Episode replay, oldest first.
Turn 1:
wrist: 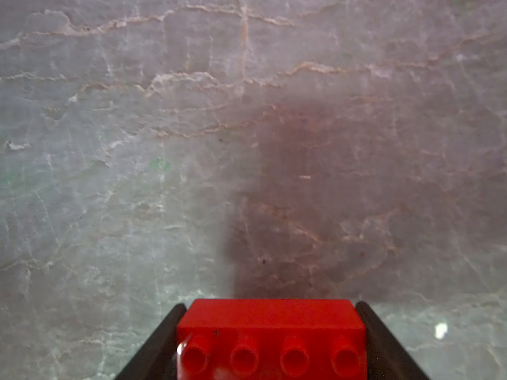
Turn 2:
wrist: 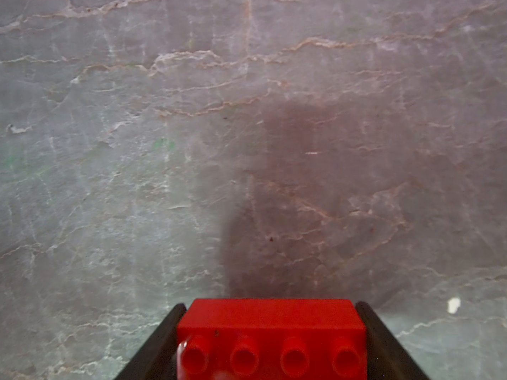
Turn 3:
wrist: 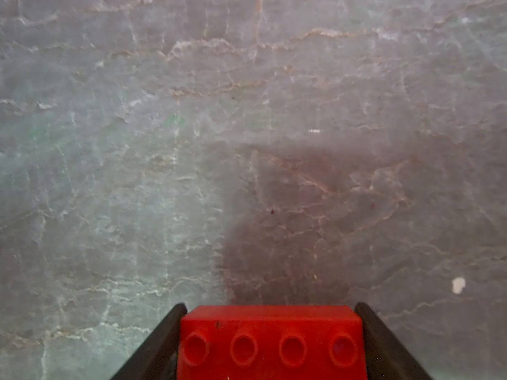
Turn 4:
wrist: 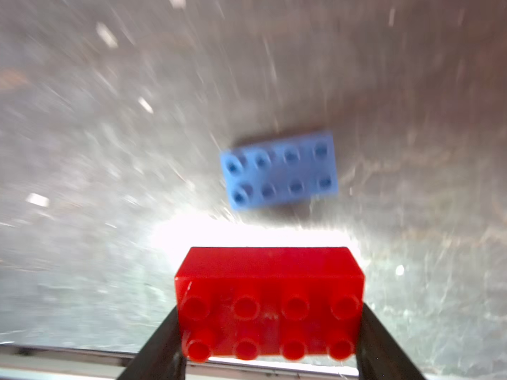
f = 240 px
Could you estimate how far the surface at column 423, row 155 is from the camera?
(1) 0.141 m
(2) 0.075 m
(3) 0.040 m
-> 1
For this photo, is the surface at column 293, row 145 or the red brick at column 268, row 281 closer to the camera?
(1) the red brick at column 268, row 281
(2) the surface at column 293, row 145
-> 1
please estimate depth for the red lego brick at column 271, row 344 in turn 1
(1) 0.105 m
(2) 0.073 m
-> 2
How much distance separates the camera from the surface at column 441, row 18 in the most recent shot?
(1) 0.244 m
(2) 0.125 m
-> 2
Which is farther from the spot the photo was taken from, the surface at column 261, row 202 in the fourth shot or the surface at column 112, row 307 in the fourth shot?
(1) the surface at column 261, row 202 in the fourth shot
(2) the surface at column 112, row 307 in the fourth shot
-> 2
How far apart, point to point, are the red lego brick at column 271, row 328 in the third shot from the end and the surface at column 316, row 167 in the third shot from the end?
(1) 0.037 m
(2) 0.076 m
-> 2
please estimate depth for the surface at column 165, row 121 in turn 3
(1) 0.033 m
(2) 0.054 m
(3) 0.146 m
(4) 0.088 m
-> 3
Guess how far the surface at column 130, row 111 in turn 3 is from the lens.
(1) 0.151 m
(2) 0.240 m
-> 1
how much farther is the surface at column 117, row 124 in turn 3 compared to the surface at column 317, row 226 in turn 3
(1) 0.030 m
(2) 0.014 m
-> 1
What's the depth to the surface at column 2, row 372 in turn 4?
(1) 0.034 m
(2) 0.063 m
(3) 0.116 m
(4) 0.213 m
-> 4
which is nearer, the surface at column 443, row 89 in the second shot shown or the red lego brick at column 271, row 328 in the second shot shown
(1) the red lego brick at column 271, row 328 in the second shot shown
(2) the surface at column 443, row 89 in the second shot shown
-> 1
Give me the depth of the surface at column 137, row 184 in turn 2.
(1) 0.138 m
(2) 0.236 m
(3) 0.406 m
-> 1
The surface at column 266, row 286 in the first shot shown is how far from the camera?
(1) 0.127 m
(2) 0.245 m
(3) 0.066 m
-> 1
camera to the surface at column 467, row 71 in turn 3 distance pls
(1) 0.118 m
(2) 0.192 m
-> 1
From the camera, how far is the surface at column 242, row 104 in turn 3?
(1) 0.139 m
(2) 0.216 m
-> 1
